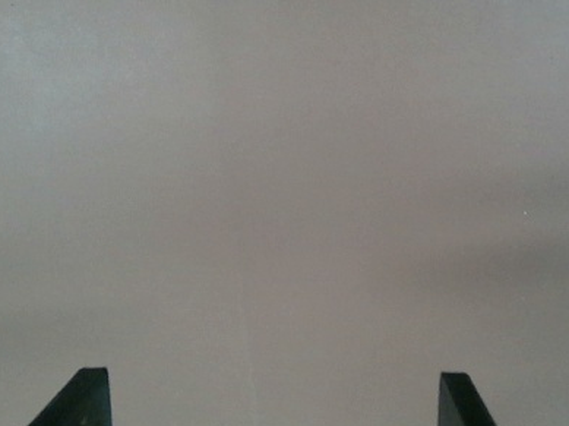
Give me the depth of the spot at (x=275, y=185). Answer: 0.576 meters
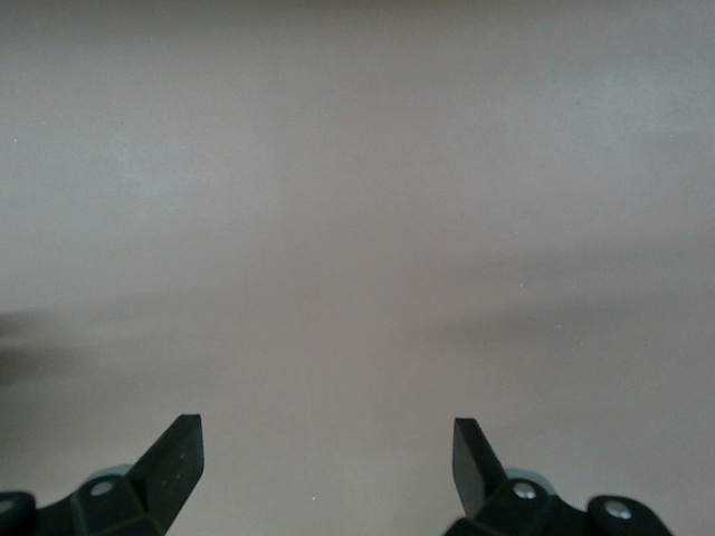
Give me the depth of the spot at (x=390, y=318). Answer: 0.579 meters
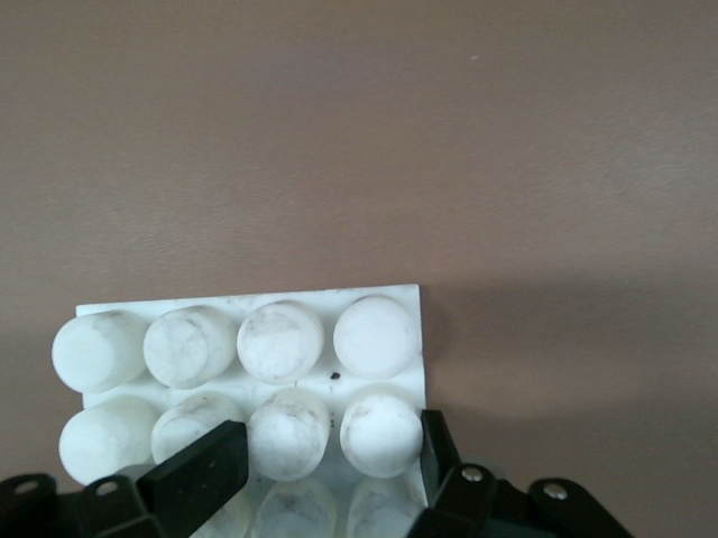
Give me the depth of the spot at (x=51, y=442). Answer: 0.165 meters
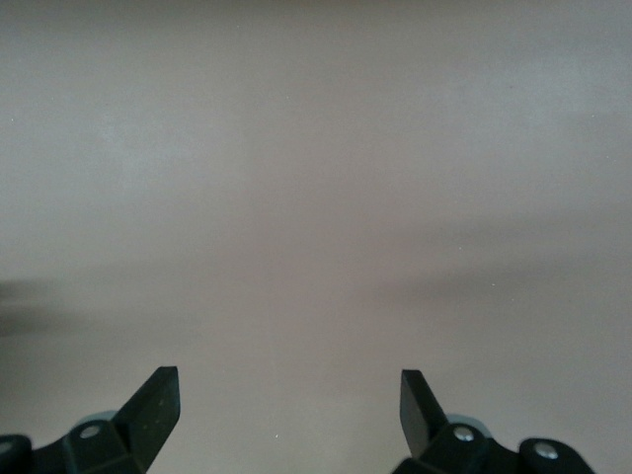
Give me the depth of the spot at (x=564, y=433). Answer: 0.627 meters
